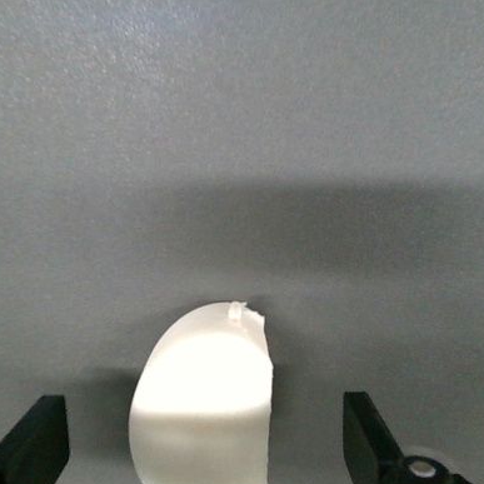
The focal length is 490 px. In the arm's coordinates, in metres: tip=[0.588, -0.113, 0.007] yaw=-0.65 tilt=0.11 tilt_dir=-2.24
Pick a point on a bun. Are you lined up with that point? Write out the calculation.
Bun: at (204, 432)
Going straight down, the gripper lands at: (207, 426)
Offset right in the picture ~ 0.001 m
Offset up in the picture ~ 0.013 m
Picture right, in the arm's axes = (cos(yaw), sin(yaw)) = (cos(-0.65), sin(-0.65)) = (0.796, -0.605)
Picture up, in the arm's axes = (-sin(yaw), cos(yaw)) = (0.605, 0.796)
Move = offset right * picture right + offset up * picture up = 0.001 * (0.796, -0.605) + 0.013 * (0.605, 0.796) = (0.009, 0.010) m
Goal = tip + move = (0.588, -0.113) + (0.009, 0.010) = (0.597, -0.103) m
Distance to move = sqrt(0.009**2 + 0.010**2) = 0.013 m
Lined up (within 0.02 m)? 0.013 < 0.02, so yes
